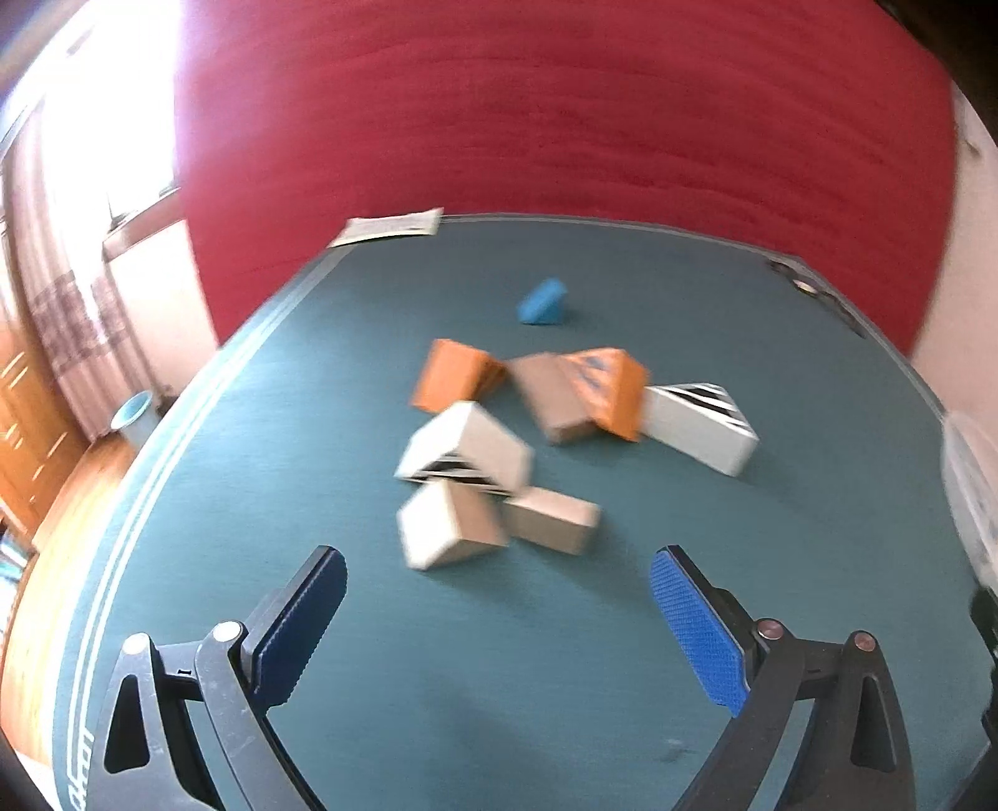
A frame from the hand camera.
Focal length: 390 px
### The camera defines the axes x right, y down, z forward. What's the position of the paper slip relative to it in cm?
(-11.2, -30.1, 47.0)

